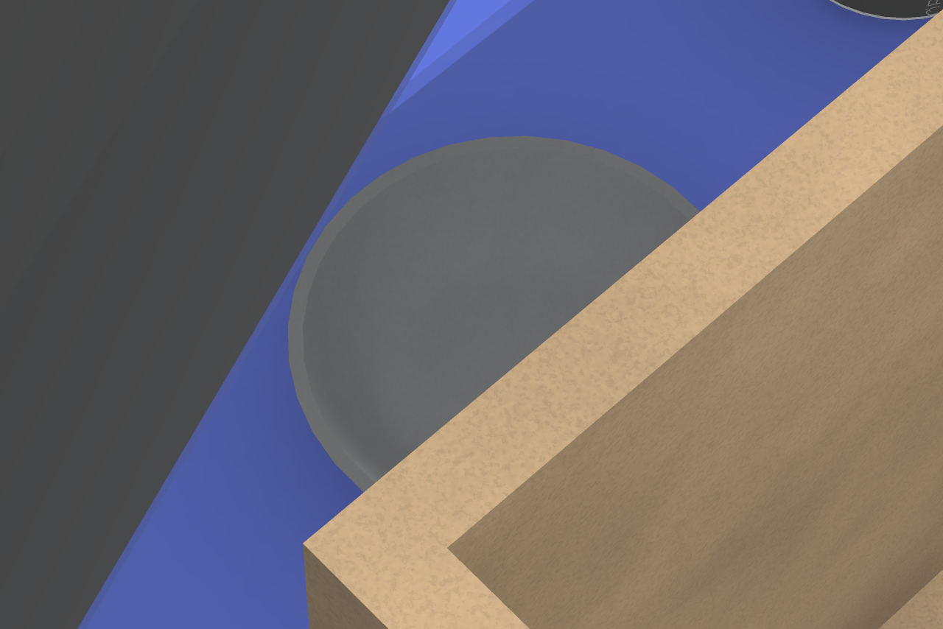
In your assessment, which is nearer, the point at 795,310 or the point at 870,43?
the point at 795,310

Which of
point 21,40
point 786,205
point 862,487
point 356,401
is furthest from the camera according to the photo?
point 21,40

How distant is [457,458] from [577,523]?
0.03 m

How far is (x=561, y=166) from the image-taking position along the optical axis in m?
0.65

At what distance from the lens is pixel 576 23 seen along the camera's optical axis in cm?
69.3

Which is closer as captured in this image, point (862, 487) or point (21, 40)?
point (862, 487)

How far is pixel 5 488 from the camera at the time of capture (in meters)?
1.13

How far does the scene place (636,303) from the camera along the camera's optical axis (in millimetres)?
408

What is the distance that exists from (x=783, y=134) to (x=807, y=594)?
0.15 meters

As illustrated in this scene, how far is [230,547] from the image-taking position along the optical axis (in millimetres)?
631

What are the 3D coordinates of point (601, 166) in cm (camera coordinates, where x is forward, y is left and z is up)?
(65.2, -2.7, 3.1)

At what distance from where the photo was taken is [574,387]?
402mm

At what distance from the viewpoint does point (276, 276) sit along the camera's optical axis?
53.42 inches

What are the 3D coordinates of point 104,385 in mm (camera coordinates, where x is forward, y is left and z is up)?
(1192, 138, -27)

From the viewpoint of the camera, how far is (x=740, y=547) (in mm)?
497

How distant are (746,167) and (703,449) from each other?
238 mm

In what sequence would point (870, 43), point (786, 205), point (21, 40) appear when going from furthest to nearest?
point (21, 40) → point (870, 43) → point (786, 205)

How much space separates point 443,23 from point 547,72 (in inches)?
1.02

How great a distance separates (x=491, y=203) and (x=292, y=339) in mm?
56

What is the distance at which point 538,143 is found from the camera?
65.3 centimetres

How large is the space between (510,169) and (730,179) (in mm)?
51

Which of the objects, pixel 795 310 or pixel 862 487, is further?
pixel 862 487

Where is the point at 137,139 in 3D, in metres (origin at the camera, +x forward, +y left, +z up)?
(1.113, 0.118, 0.062)
